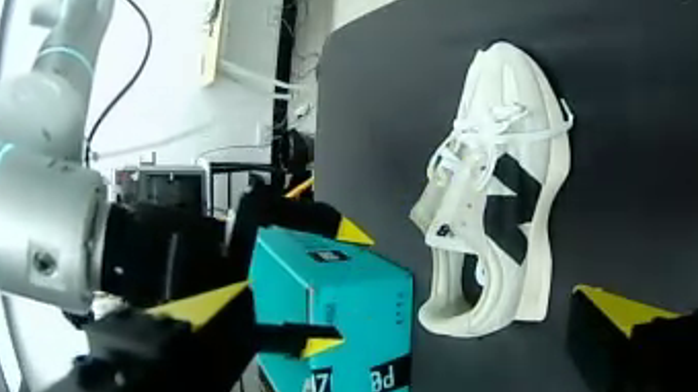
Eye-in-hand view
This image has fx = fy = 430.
The width of the shoe is 122mm.
The distance from the camera to the shoe comes out to 378mm.
